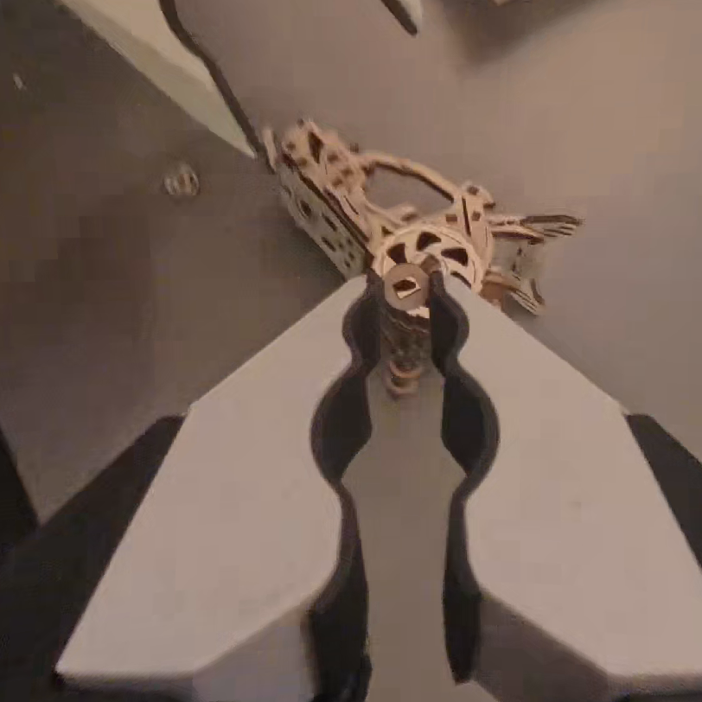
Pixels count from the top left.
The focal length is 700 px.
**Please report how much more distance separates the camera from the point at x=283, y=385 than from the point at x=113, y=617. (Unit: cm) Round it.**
3 centimetres

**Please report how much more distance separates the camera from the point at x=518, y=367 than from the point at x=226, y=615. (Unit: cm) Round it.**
3 centimetres

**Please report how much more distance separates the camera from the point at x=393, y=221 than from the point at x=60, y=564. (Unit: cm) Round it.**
16 centimetres

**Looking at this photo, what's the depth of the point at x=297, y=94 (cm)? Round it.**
30 centimetres

